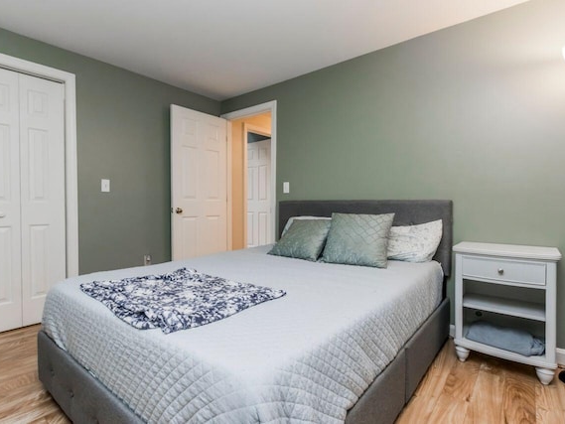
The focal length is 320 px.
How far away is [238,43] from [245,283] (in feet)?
6.52

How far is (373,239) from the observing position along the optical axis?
83.4 inches

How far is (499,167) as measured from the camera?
220 centimetres

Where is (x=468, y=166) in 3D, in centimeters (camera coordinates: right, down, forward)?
(132, -33, 232)

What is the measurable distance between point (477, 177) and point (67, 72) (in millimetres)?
3353

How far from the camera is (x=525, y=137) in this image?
211 cm

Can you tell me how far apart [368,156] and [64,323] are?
2.43 meters

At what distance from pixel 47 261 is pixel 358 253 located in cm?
253

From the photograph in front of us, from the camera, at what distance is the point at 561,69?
2.01 metres

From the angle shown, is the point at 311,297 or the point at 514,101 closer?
the point at 311,297

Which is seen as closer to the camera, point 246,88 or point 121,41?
point 121,41

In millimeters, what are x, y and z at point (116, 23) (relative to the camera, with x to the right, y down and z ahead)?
(-1202, -1366, 2277)

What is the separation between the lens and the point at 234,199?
4.31 metres

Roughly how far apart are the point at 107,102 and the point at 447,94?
2.91 m

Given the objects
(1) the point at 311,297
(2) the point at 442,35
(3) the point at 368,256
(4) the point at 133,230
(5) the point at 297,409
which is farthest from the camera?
(4) the point at 133,230

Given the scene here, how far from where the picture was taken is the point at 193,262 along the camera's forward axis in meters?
2.14

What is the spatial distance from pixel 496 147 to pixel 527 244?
67 centimetres

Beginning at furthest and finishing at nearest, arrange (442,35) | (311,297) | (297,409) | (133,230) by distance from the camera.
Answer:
(133,230) → (442,35) → (311,297) → (297,409)

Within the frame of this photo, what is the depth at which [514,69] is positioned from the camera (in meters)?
2.15

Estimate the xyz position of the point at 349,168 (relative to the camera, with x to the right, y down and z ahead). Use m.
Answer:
(0.60, -0.40, 2.92)

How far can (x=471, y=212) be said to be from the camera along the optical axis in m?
2.32

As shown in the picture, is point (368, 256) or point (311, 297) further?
point (368, 256)

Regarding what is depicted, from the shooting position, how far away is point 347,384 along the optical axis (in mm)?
1025
